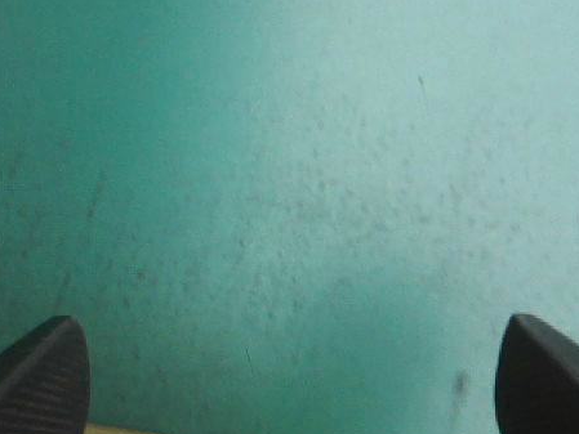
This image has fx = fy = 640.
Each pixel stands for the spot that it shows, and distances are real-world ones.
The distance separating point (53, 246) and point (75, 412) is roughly 22.0 centimeters.
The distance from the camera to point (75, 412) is 11.6 centimeters.
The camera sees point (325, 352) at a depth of 29.7 centimeters.
